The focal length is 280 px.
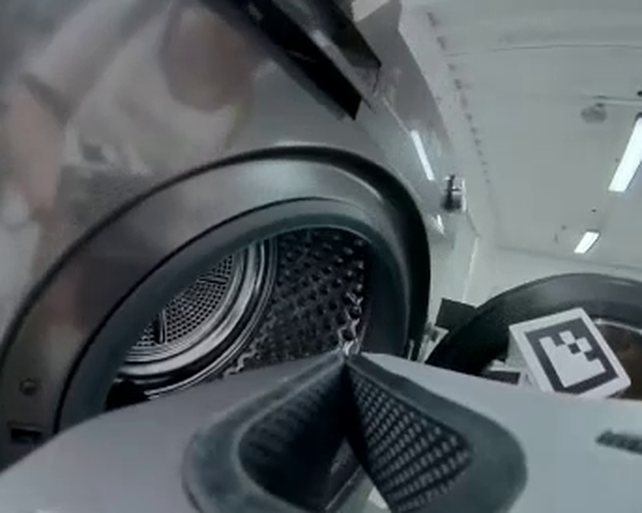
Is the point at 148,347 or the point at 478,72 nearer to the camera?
the point at 148,347

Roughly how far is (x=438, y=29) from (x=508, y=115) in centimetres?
115.2

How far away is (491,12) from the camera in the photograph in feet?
4.335

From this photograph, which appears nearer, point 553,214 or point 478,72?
point 478,72

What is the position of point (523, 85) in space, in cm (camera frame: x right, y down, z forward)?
(171.4, -142.6, 180.0)

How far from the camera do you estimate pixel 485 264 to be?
5242 millimetres

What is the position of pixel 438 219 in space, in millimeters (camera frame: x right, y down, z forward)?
(162, -48, 367)

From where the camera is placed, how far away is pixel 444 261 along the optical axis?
0.434 metres

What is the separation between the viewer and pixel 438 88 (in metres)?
2.052

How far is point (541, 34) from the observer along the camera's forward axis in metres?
1.287

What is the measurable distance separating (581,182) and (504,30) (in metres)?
2.381

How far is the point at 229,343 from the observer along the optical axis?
0.715 metres

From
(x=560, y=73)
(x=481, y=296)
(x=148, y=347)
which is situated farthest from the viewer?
(x=481, y=296)

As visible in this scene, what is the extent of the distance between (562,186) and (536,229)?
1.781 metres

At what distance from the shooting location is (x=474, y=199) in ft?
12.320

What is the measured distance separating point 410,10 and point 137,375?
238.2 cm

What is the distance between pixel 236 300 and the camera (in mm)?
730

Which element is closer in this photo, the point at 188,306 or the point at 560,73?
the point at 188,306

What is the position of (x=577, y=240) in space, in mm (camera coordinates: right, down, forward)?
(4446, -159, 3858)

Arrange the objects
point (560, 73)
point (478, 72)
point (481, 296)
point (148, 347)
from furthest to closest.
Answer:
point (481, 296), point (478, 72), point (560, 73), point (148, 347)

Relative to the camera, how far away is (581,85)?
1485 millimetres

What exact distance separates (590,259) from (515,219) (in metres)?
2.054

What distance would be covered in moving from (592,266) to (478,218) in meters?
2.901
